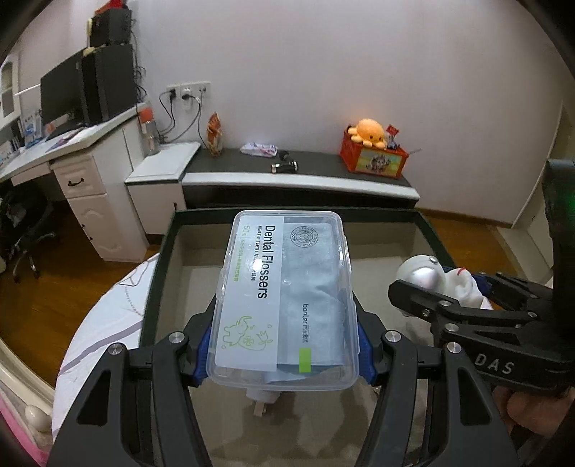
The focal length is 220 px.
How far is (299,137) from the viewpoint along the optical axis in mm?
1138

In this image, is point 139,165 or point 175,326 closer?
point 175,326

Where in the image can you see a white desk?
(72, 158)

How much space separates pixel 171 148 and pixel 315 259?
1.22 m

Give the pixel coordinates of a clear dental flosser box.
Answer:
[284,301]

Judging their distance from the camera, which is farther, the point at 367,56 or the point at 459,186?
the point at 459,186

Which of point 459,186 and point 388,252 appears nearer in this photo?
point 388,252

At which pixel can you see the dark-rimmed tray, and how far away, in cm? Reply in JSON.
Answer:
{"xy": [158, 273], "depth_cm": 15.3}

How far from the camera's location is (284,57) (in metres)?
0.81

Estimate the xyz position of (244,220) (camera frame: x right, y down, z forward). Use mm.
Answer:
(-20, -8, 114)

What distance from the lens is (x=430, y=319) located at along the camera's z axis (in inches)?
3.99

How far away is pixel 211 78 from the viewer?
0.86 meters

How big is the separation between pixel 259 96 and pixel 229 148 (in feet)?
1.09

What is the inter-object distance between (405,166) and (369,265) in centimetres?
136.4

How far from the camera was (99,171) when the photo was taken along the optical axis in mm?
633

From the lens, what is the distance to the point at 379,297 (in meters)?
0.21

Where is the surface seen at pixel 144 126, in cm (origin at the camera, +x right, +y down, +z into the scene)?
(-70.2, -56.2, 86.8)

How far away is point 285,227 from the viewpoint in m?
0.11

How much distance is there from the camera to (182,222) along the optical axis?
20.1cm

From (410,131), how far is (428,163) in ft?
1.00
